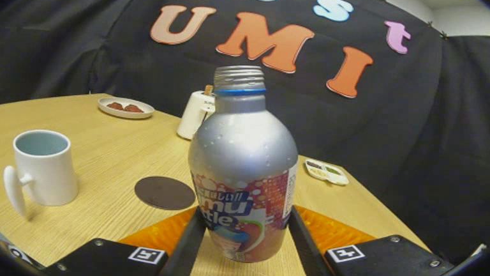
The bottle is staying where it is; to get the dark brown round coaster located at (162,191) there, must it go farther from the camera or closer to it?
Closer
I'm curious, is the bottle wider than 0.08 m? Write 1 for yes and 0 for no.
0
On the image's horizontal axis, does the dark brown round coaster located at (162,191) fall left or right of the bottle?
Left
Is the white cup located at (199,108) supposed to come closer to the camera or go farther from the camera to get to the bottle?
Closer
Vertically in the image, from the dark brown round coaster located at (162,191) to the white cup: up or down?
Up
